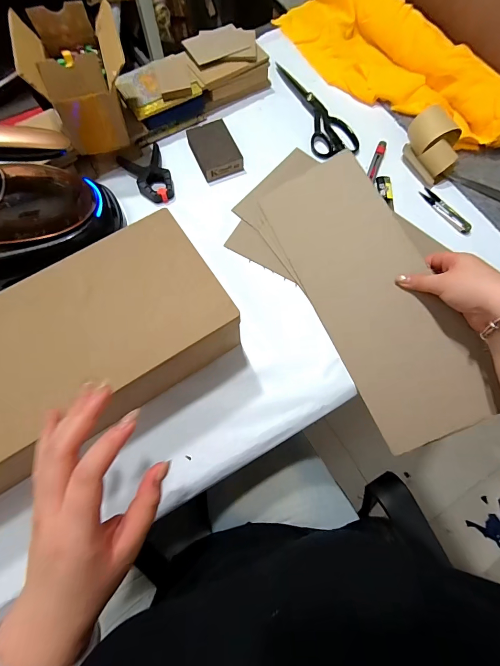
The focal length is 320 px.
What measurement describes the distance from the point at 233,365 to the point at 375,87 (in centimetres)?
58.2

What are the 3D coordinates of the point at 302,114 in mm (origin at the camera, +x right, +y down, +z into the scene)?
(95, -395, 577)

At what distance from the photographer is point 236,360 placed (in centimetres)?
44.4

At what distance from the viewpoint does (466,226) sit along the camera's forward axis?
50.8 cm

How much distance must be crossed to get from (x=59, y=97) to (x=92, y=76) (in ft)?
0.172

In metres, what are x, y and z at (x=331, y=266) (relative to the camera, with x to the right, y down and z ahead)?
(0.119, -0.098, 0.471)

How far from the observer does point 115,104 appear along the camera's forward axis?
1.504ft

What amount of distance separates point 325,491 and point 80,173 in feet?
2.188

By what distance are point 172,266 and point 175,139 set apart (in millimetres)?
332

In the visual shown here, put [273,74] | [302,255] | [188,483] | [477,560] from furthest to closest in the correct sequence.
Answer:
[477,560] → [273,74] → [302,255] → [188,483]

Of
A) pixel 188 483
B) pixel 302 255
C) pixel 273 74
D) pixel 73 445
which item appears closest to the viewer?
pixel 73 445

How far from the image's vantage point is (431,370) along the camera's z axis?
0.416m

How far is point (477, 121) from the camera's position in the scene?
54.1 centimetres

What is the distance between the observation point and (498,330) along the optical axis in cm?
34.3

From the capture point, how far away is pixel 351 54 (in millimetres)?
619

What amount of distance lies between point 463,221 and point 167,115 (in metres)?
0.529

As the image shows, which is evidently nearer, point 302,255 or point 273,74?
point 302,255

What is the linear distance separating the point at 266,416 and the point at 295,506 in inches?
7.31

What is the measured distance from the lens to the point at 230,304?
355 mm

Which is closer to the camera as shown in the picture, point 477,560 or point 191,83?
point 191,83

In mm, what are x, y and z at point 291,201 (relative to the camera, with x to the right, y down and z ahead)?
(67, -210, 510)

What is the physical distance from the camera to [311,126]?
22.41 inches

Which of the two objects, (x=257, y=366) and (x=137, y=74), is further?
(x=137, y=74)
